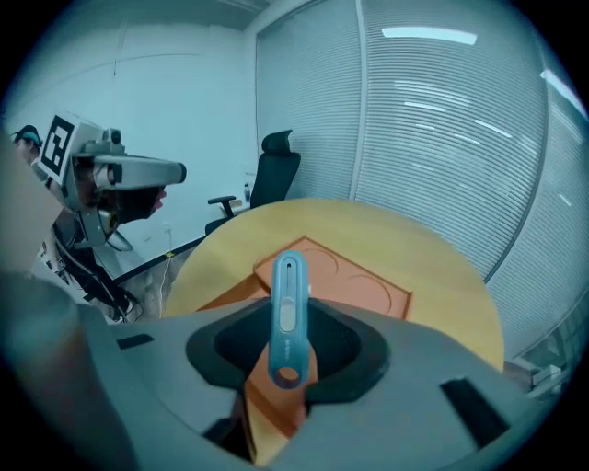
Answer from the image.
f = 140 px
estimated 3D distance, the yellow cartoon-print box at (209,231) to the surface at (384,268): not found
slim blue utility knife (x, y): (287,313)
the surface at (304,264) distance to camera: 114 millimetres
